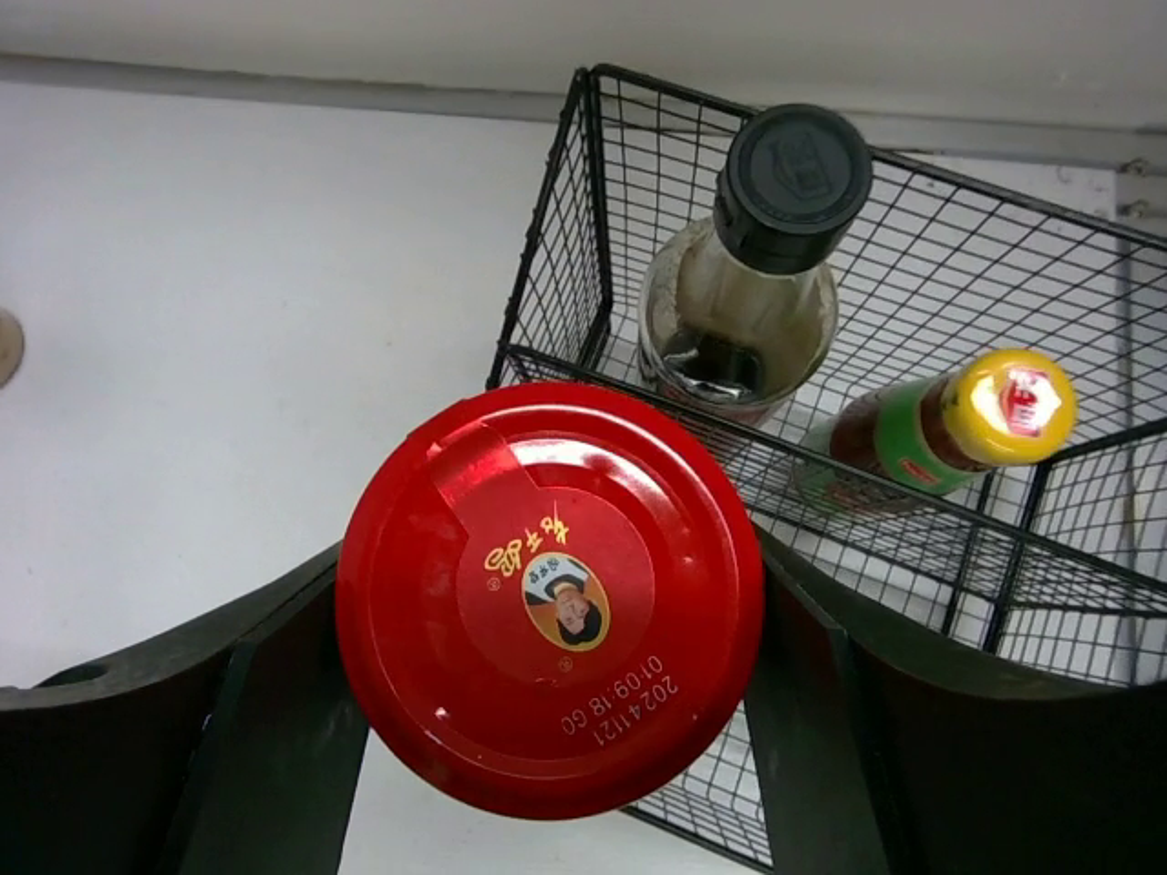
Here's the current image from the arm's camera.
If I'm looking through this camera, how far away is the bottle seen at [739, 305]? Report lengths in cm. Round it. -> Approximately 20 cm.
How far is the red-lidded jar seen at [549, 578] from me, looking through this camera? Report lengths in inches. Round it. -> Approximately 4 in.
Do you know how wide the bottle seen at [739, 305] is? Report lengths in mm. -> Approximately 49 mm.
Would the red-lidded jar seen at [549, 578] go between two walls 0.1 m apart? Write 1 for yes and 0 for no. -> 1
